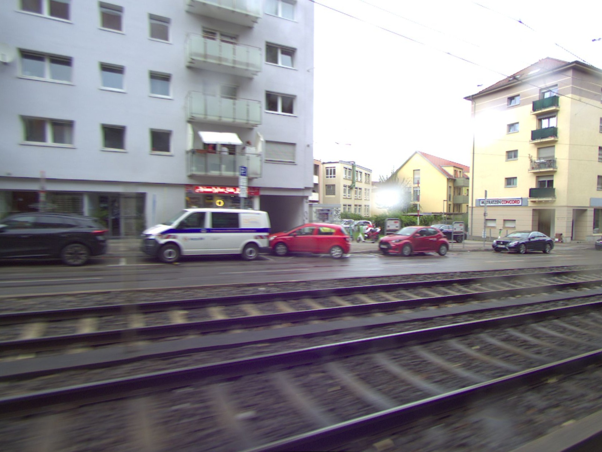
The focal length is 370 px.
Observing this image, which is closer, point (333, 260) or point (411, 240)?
point (333, 260)

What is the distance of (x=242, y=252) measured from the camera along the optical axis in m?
14.6

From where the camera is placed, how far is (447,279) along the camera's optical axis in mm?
9812

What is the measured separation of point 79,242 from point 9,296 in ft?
20.4

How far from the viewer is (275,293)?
297 inches

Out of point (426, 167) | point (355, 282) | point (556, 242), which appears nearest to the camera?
point (355, 282)

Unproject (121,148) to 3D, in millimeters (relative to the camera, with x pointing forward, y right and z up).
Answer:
(18814, -8862, 3699)

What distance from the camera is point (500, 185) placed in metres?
39.5

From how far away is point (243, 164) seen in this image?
1699 centimetres

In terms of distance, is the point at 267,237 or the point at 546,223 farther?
the point at 546,223

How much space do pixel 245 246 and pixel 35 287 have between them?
735 cm

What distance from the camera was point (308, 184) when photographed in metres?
22.8

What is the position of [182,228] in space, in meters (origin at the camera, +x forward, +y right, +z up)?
(13.61, -4.27, -0.09)

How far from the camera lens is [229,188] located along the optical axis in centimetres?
2077

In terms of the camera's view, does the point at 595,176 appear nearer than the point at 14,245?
No

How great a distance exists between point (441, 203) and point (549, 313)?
5474 cm

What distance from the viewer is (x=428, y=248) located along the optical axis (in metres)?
19.3

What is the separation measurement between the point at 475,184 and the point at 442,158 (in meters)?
26.5

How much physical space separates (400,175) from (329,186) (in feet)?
40.8

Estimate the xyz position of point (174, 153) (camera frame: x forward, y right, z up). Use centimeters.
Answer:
(1940, -646, 358)

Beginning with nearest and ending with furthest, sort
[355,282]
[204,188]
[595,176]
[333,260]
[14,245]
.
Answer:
[355,282]
[14,245]
[333,260]
[204,188]
[595,176]

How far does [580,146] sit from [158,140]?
123ft

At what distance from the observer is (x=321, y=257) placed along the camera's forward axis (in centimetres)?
1629
